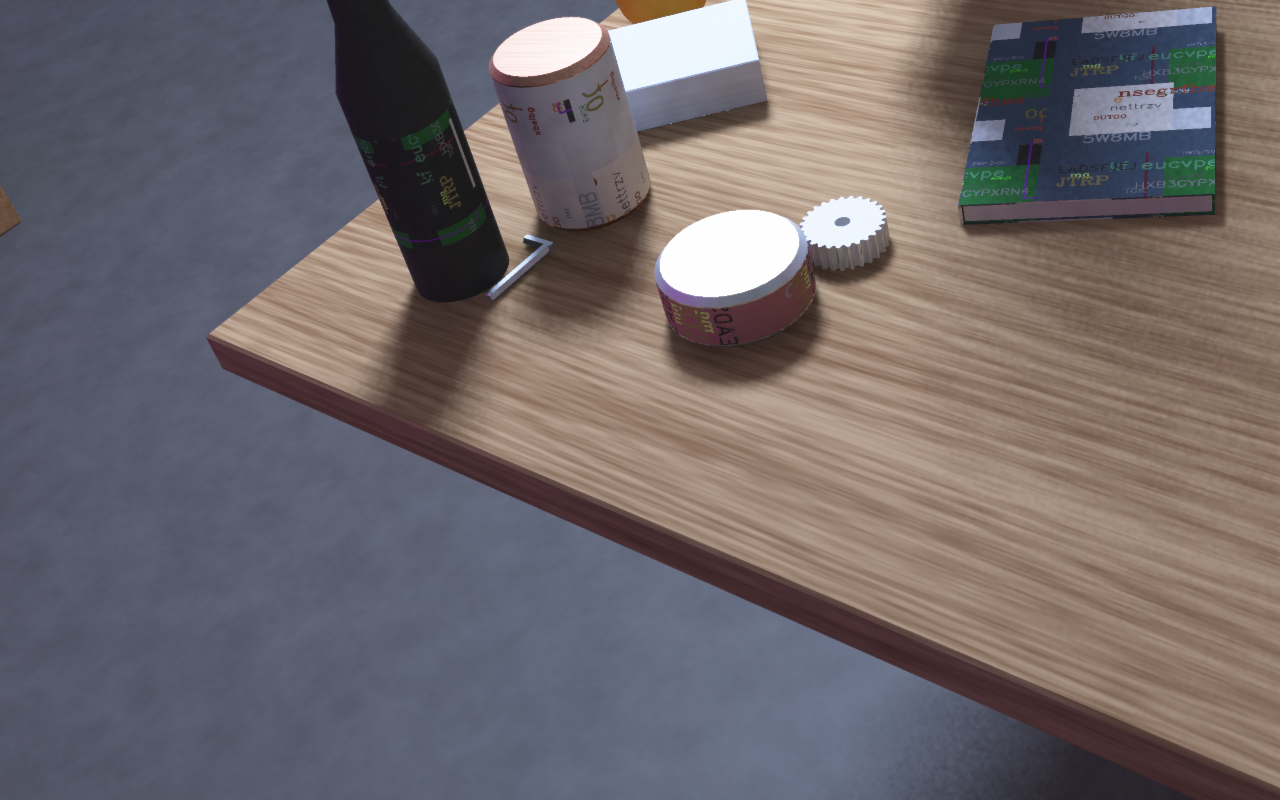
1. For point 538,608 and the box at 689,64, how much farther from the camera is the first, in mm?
by 690mm
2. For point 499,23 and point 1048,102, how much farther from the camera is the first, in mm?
by 1890mm
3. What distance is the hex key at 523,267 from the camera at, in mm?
Its depth is about 953mm.
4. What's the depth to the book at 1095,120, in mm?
It's about 911mm away.
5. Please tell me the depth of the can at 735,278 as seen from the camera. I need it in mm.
I'd say 844mm.
